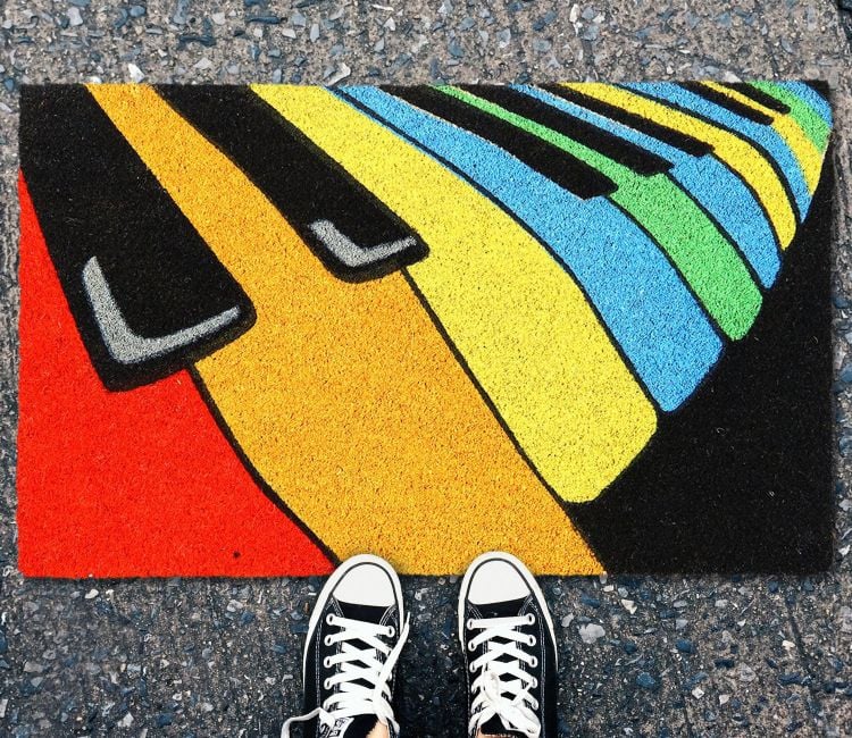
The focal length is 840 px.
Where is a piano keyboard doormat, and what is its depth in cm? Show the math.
Position in the image: (422, 326)
Opposite edges: (24, 332), (825, 326)
Size in the image = sqrt((825 - 24)^2 + (332 - 326)^2) = 801 px
Real size ≈ 74.0 cm
Distance from the camera = focal length * real size / size in the image = 840 * 74.0 / 801 = 77.6 cm
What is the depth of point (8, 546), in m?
0.768
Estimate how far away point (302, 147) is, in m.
0.784
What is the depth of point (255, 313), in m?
0.771
